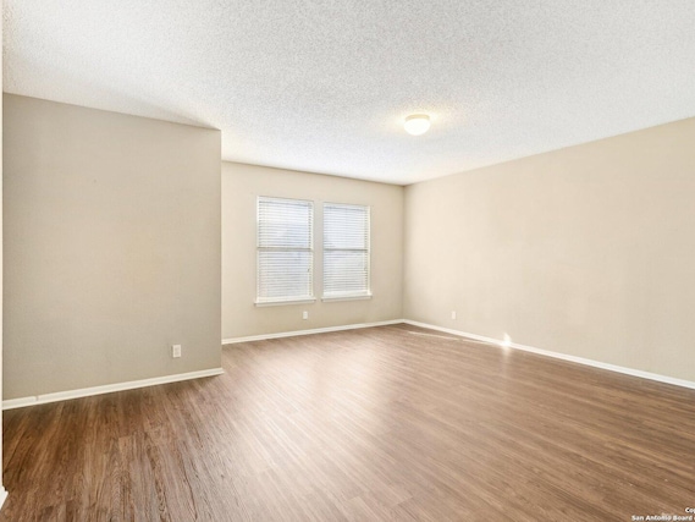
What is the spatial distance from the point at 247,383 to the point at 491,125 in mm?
3795

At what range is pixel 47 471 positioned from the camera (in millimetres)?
2089

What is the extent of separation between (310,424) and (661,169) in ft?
14.6

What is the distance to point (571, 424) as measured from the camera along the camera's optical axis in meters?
2.70

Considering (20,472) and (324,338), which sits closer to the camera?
(20,472)

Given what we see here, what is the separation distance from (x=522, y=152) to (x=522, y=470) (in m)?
4.06

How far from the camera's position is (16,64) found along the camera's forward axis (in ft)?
8.55

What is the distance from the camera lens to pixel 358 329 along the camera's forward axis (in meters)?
6.34

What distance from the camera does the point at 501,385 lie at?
140 inches

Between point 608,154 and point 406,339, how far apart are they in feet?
11.9

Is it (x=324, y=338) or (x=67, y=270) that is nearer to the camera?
(x=67, y=270)

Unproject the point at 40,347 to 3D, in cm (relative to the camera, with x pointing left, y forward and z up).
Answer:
(277, 312, -78)

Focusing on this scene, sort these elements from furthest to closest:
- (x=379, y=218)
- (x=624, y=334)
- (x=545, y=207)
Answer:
(x=379, y=218)
(x=545, y=207)
(x=624, y=334)

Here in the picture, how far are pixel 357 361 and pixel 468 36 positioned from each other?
3.53m

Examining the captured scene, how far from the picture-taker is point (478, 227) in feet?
18.5

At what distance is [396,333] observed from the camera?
6.04 meters

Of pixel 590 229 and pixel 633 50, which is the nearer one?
pixel 633 50

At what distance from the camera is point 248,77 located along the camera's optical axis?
282 cm

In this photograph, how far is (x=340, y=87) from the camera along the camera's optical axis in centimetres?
297

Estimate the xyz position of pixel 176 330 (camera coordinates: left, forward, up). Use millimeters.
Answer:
(1834, 3716, -747)

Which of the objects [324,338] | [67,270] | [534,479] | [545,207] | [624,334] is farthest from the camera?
[324,338]

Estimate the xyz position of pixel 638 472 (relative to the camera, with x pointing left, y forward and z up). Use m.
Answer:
(-1.74, 2.09, -1.26)

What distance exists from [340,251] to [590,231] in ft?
12.2
